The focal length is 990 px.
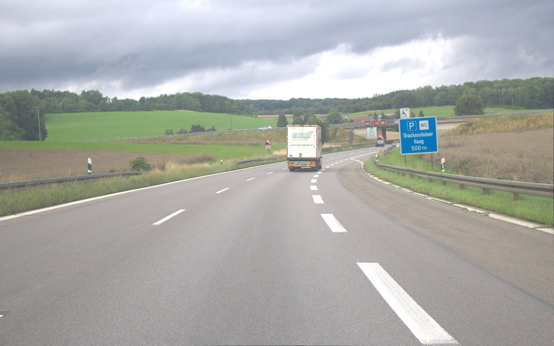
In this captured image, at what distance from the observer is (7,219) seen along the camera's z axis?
22.9 meters

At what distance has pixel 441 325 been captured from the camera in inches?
355

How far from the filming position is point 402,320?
9261mm

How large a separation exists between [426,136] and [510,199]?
128ft

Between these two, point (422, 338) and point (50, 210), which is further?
point (50, 210)

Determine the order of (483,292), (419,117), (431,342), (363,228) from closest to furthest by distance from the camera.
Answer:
(431,342) → (483,292) → (363,228) → (419,117)

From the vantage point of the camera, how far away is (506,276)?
41.2 feet

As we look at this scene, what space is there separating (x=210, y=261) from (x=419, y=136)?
52.9 meters

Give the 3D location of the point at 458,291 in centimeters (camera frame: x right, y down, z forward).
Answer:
(205, 137, 1108)

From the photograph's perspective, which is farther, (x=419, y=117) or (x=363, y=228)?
(x=419, y=117)

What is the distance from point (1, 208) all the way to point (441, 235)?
11.1 m

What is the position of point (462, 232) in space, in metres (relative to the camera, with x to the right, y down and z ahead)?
(3.67, 1.23, 19.40)

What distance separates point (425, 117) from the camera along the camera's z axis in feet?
216

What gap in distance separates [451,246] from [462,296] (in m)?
5.86

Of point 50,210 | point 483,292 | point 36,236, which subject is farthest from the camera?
point 50,210

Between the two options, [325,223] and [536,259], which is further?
[325,223]

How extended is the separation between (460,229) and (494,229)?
0.70m

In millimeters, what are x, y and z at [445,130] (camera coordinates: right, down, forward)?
(11319, -2593, 65809)

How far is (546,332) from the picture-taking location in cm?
864

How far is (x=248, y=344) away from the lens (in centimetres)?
803

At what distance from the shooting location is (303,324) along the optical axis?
9007mm

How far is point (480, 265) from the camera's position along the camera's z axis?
13797 mm

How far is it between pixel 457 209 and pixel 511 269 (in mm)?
14271
